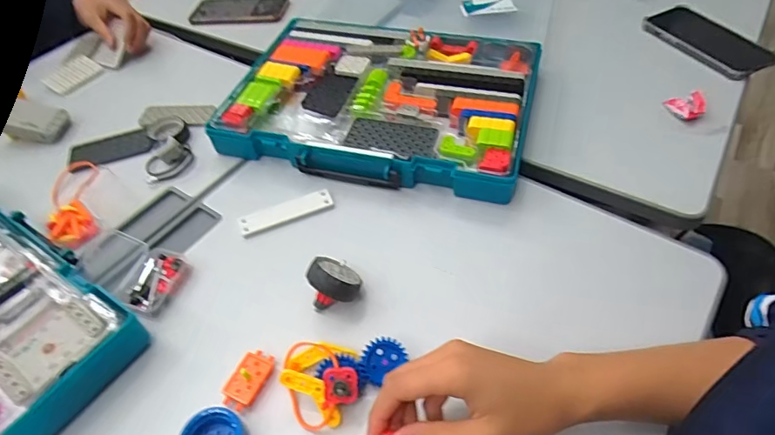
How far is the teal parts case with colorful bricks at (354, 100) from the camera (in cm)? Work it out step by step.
Endpoints: (220, 105), (524, 148)
Physical size: about 38.4 cm
Apparent size = sqrt((524 - 220)^2 + (148 - 105)^2) = 307 px
Focal length: about 490 px
Distance from the camera = focal length * physical size / apparent size = 490 * 38.4 / 307 = 61.3 cm
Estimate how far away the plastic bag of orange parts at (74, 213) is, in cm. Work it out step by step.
Endpoints: (73, 162), (74, 248)
Physical size: about 9.8 cm
Apparent size = sqrt((74 - 73)^2 + (248 - 162)^2) = 86 px
Distance from the camera = focal length * physical size / apparent size = 490 * 9.8 / 86 = 55.8 cm
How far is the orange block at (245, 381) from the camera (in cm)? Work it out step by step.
Endpoints: (262, 351), (228, 407)
Physical size: about 5.4 cm
Apparent size = sqrt((262 - 228)^2 + (407 - 351)^2) = 66 px
Distance from the camera = focal length * physical size / apparent size = 490 * 5.4 / 66 = 40.1 cm
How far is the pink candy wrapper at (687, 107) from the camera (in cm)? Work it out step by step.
Endpoints: (664, 107), (704, 95)
Physical size: about 5.0 cm
Apparent size = sqrt((704 - 664)^2 + (107 - 95)^2) = 42 px
Distance from the camera = focal length * physical size / apparent size = 490 * 5.0 / 42 = 58.3 cm
